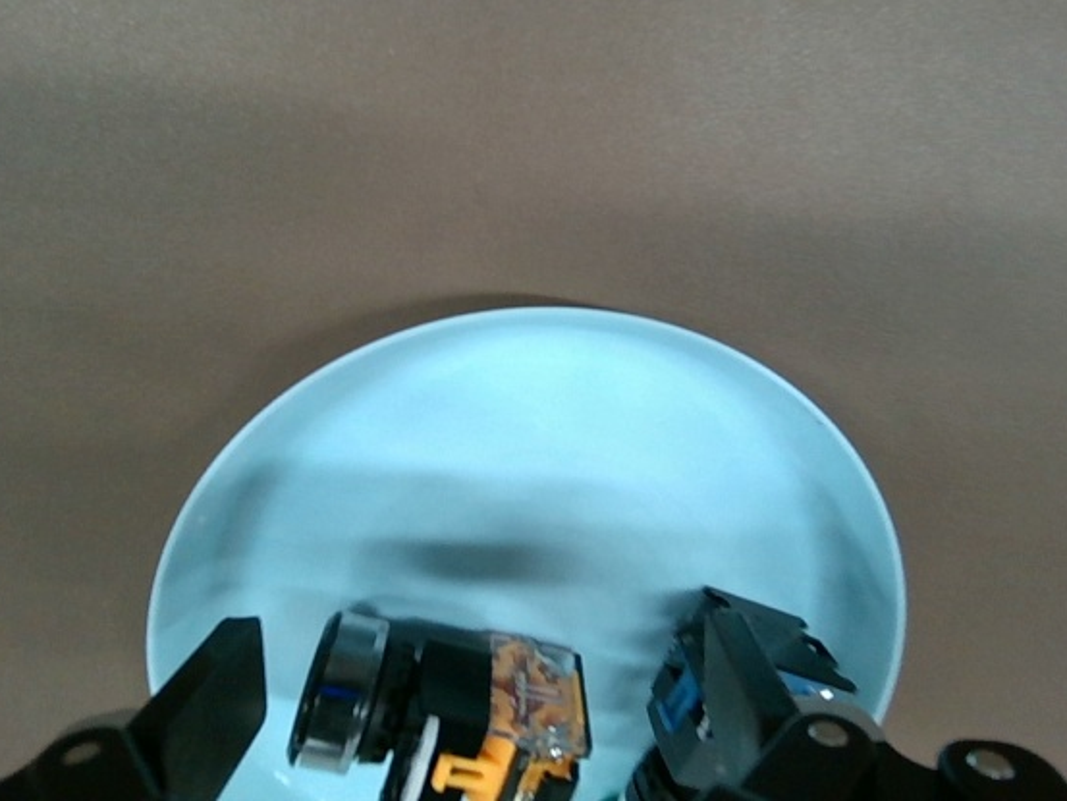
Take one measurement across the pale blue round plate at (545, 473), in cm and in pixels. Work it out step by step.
Actual span ≈ 17.1 cm
Opposite edges: (163, 553), (898, 553)
Apparent span = 898 - 163 = 735 px
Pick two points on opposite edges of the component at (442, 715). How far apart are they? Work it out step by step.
Actual span ≈ 6.5 cm
Opposite edges: (304, 696), (589, 737)
Apparent span = √((589 - 304)² + (737 - 696)²) = 288 px
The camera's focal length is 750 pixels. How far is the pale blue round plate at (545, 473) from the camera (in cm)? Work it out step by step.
Depth = focal length × actual span / apparent span = 750 × 17.1 / 735 = 17.4 cm
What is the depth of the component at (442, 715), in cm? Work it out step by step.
Depth = focal length × actual span / apparent span = 750 × 6.5 / 288 = 16.9 cm
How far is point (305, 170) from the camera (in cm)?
16.5
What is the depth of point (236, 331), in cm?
17.4
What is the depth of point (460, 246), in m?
0.172
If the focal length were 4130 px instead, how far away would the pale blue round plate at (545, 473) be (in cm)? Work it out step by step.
Depth = focal length × actual span / apparent span = 4130 × 17.1 / 735 = 96.1 cm
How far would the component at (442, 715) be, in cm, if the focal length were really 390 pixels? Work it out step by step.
Depth = focal length × actual span / apparent span = 390 × 6.5 / 288 = 8.8 cm
